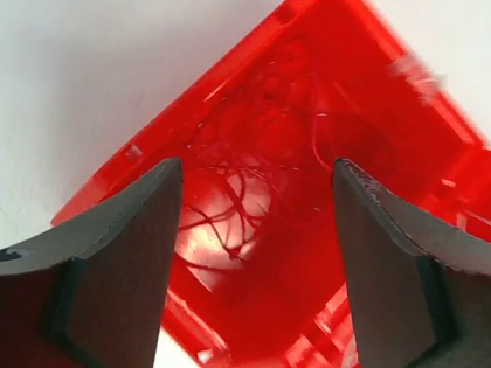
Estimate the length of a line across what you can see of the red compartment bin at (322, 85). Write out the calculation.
Real span: about 17.3 cm
Opposite edges: (183, 348), (455, 109)
Span in pixels = sqrt((455 - 183)^2 + (348 - 109)^2) = 362 px
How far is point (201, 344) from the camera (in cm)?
21.8
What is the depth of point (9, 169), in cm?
24.8
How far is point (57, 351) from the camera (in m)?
0.063
